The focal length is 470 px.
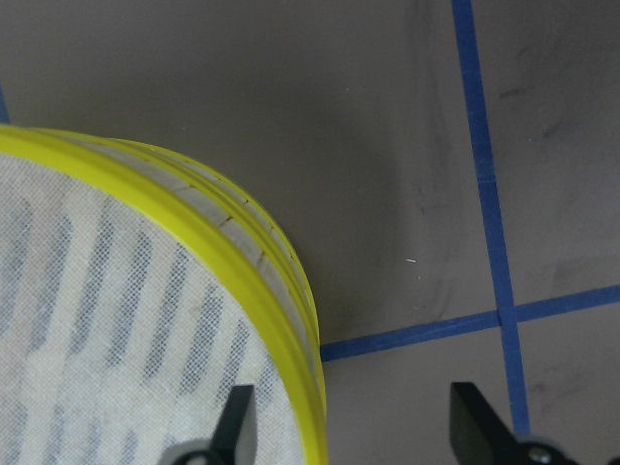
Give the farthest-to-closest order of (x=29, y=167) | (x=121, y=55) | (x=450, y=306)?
1. (x=450, y=306)
2. (x=121, y=55)
3. (x=29, y=167)

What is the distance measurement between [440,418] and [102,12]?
282 mm

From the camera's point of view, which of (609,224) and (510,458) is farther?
(609,224)

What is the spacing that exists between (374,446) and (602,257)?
166mm

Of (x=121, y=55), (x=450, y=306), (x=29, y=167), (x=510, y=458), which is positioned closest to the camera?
(x=510, y=458)

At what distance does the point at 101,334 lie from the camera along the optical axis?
0.550 feet

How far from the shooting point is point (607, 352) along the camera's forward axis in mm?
263

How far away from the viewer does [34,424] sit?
0.568 feet

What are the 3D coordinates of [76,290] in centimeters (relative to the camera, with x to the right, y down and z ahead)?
(-8.1, 2.0, 16.5)

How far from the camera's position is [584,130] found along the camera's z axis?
0.243 meters

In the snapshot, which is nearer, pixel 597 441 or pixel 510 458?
pixel 510 458

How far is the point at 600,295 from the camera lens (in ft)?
0.845

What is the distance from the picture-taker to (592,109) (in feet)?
0.792

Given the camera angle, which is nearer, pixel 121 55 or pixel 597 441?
pixel 121 55

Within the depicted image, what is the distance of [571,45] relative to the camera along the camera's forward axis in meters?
0.236

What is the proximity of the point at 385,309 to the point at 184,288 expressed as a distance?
0.128 meters

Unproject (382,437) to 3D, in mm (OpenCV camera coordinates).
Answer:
(42, 118, 270)

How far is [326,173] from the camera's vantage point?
245 millimetres

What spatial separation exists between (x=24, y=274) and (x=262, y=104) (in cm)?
13.3

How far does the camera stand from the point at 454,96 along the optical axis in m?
0.240

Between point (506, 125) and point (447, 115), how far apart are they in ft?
0.104

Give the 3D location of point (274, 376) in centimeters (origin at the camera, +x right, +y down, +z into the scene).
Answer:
(-1.3, 5.2, 16.9)

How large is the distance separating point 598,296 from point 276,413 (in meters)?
0.196
